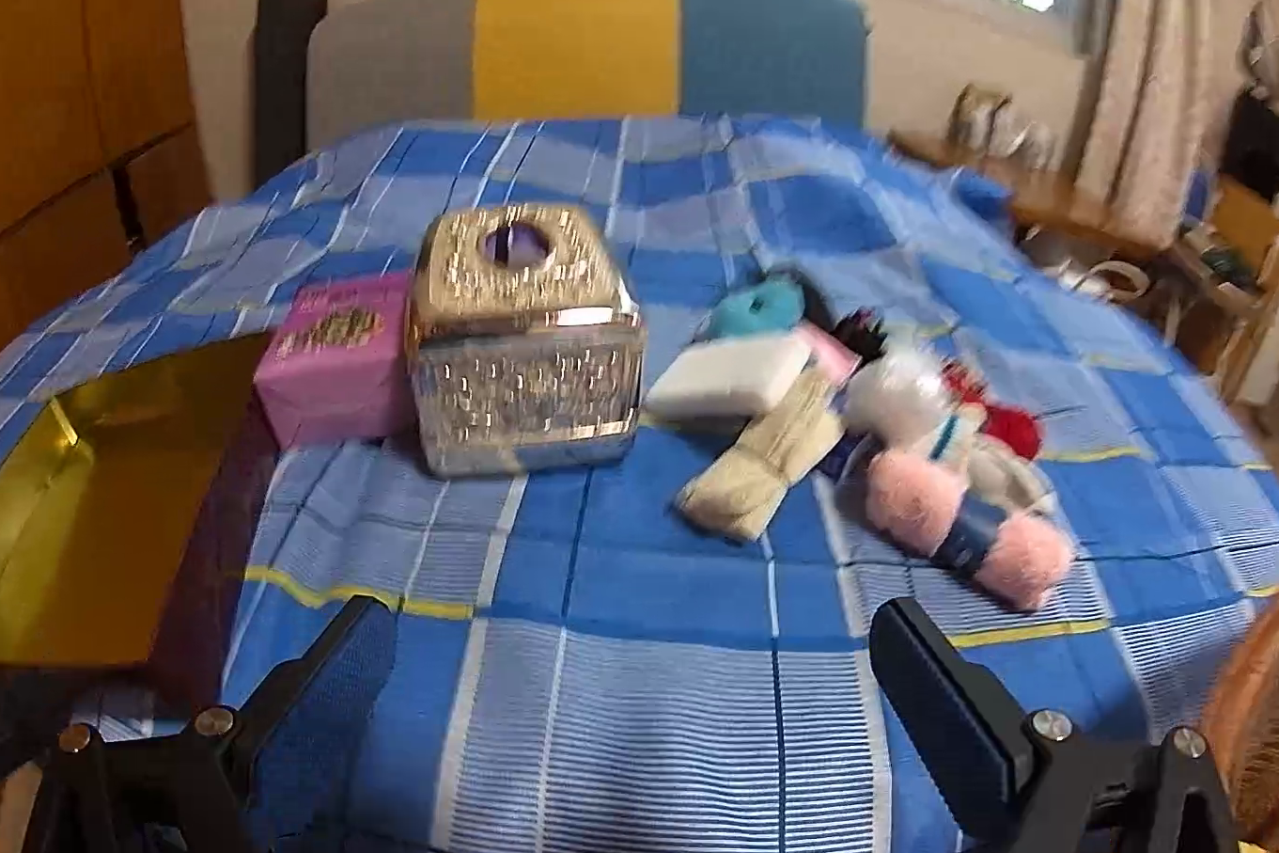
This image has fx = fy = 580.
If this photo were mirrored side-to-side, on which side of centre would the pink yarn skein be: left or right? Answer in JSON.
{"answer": "left"}
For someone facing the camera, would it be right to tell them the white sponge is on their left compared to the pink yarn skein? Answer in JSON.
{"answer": "no"}
